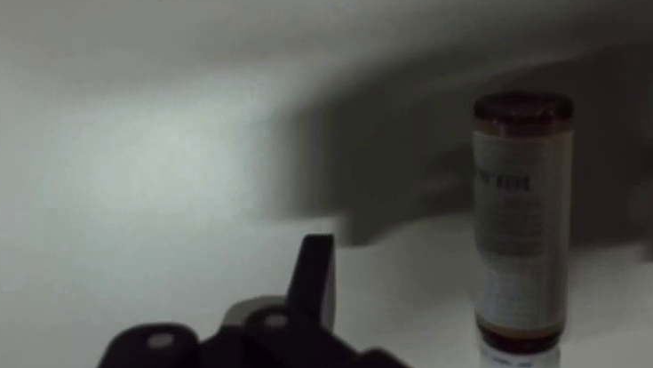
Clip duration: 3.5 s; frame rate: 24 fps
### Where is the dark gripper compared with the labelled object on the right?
The gripper is to the left of the labelled object, lower in the view.

### How far does the camera sit from the bottle at (523, 232)? A rough figure will do. Tell me briefly.
151 millimetres, roughly.

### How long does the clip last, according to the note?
3.5 seconds

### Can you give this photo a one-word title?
Shadows

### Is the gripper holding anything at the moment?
No, the gripper doesn't appear to be holding anything.

